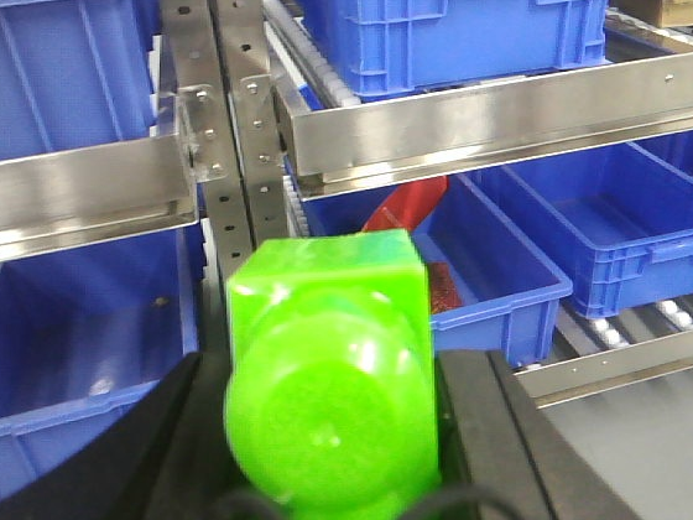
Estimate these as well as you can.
Q: From where the camera is, is the surface at (520,240) the more distant one compared to the surface at (116,396)?
A: Yes.
Q: Range to the surface at (623,419) (centimeters)? Just the number.
A: 115.4
Q: Which of the surface at (649,37) and the surface at (609,154) is at the front, depth-wise?
A: surface at (649,37)
Q: From this vantage point, how far off is the surface at (1,199) (centimeters)? Just the number.
A: 57.9
Q: please estimate depth for the surface at (506,372)
(Unit: centimeters) Just the number.
A: 10.4
Q: Straight-line distance, the surface at (506,372) to the surface at (623,419) (centimeters)? Just the number.
A: 118.2
Q: Report the point-to-point distance between the surface at (609,154) and the surface at (520,240). (Unit: centimeters) Just the number.
A: 46.0
